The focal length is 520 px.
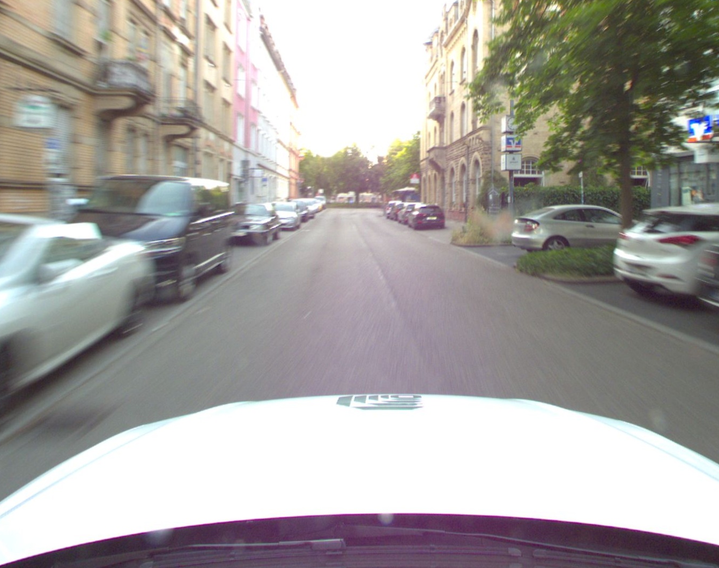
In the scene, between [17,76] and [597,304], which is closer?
[597,304]

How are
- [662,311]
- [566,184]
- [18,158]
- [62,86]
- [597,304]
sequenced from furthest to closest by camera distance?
1. [566,184]
2. [62,86]
3. [18,158]
4. [597,304]
5. [662,311]

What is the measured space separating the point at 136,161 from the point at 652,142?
1622cm

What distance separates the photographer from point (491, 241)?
59.6 ft

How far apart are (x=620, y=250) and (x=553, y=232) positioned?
4979 mm

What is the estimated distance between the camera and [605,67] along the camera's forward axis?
27.5 ft

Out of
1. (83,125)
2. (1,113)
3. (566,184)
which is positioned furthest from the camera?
(566,184)

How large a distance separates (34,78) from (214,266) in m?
6.54

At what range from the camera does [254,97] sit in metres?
39.5

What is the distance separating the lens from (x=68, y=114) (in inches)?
537

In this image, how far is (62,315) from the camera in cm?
443

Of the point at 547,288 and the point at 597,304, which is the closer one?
the point at 597,304

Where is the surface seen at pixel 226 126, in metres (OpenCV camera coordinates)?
(-8.17, -9.63, 31.02)

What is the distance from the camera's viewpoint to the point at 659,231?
7667 mm

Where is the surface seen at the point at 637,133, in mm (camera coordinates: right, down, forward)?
(5983, -3202, 10633)

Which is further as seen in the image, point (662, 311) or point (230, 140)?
point (230, 140)

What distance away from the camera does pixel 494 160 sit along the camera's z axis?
2767 cm

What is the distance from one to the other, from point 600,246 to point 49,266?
1126 centimetres

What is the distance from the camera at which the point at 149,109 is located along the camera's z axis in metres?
18.6

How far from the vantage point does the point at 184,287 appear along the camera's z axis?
7.98 meters

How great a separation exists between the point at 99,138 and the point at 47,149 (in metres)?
4.28

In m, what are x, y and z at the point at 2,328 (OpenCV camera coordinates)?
(-2.35, 0.26, 3.58)

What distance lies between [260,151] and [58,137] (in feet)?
105
